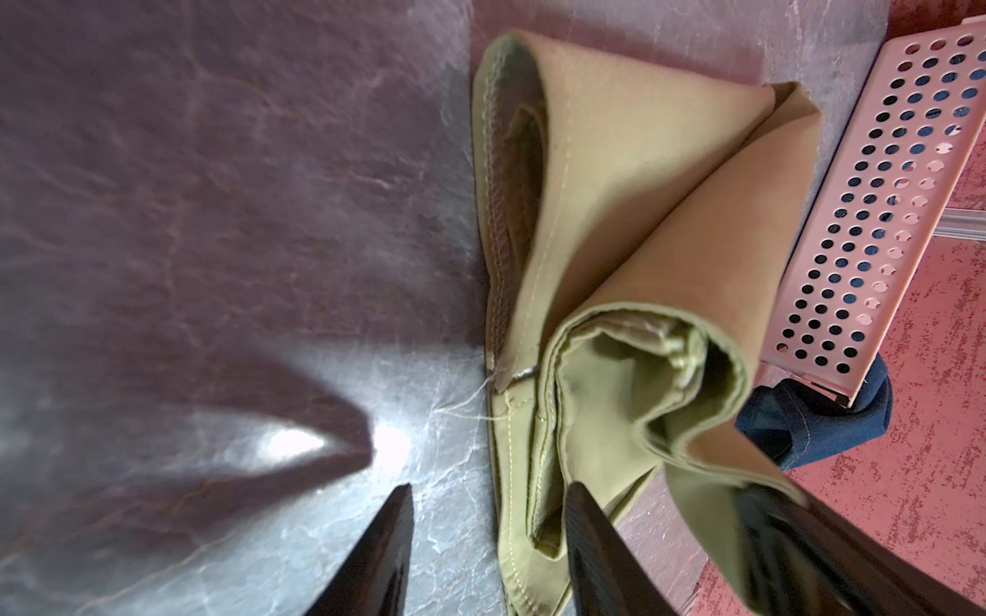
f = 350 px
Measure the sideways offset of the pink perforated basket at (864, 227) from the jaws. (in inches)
About 13.9 inches to the right, I think.

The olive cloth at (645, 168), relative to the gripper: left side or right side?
Right, that's it.

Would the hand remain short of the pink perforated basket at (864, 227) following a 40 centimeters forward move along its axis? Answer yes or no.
No.

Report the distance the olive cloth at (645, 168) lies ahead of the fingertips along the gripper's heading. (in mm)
Roughly 51 millimeters.

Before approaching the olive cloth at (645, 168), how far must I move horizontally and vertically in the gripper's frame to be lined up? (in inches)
Move the gripper 1.9 inches to the right and 3.0 inches up.

